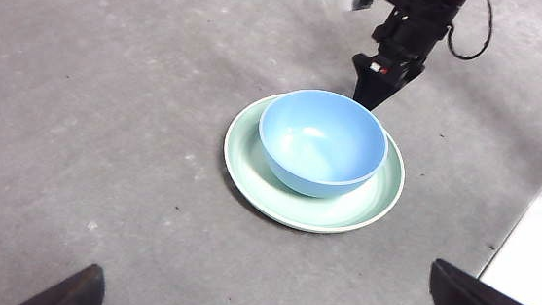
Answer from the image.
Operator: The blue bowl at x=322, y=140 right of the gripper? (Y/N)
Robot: Y
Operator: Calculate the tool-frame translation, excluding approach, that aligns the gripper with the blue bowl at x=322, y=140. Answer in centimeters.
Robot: Right by 6.3 cm, then down by 8.2 cm
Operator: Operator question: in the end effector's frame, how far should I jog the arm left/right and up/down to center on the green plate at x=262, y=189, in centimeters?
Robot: Left by 0.8 cm, then down by 11.4 cm
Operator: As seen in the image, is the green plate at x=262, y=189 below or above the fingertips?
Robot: Above
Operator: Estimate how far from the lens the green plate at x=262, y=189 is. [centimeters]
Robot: 46.8 cm
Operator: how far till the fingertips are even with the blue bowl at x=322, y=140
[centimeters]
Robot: 39.8 cm
